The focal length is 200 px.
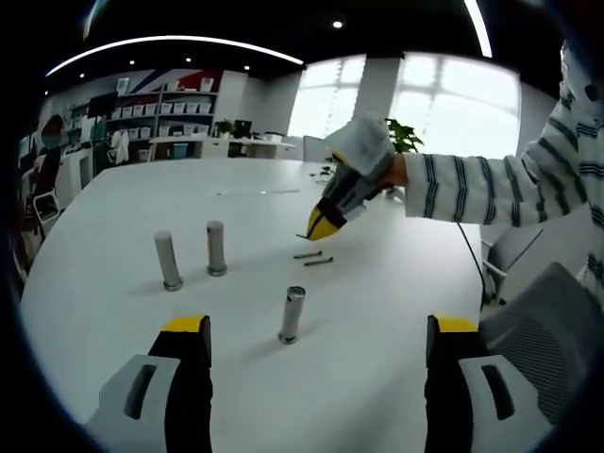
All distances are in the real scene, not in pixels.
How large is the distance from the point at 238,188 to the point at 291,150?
120.58 inches

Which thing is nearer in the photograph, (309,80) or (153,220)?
(153,220)

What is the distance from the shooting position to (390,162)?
9.48 inches

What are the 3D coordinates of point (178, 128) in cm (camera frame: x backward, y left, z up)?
(-360.6, 336.6, 251.8)

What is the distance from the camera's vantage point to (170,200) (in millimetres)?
368

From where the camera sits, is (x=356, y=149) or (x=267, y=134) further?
(x=267, y=134)

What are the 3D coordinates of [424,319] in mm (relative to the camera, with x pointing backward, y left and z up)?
(-217, -145, -118)

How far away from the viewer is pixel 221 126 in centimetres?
269.8

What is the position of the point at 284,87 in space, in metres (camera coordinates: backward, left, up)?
(-4.024, 0.758, 3.594)

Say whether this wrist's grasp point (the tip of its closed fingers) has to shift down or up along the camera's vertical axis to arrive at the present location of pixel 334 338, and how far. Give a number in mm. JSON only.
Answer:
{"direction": "down", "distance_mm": 49}

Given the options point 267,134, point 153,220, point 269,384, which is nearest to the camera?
point 269,384

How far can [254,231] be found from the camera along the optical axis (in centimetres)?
33.3

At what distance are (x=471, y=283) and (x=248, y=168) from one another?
862mm

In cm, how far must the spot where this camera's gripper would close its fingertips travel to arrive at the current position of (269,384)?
7.6

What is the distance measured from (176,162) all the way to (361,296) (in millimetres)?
915

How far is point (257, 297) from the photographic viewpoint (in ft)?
0.674

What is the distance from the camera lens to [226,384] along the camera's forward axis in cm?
10.9

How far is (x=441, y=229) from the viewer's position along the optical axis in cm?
61.1

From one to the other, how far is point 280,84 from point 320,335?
5.610m

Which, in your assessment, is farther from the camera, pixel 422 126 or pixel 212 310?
pixel 422 126

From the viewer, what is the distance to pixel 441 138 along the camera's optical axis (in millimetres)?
1884

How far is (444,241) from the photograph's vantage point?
512mm

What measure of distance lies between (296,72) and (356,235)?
5.000m

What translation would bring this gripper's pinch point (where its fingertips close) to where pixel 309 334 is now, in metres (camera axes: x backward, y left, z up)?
(-0.062, 0.009, -0.044)

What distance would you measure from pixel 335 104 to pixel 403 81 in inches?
54.02

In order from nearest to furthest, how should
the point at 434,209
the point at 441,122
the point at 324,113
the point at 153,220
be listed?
1. the point at 434,209
2. the point at 153,220
3. the point at 441,122
4. the point at 324,113

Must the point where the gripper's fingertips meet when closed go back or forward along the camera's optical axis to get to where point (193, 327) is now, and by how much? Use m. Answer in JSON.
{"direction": "back", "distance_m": 0.038}
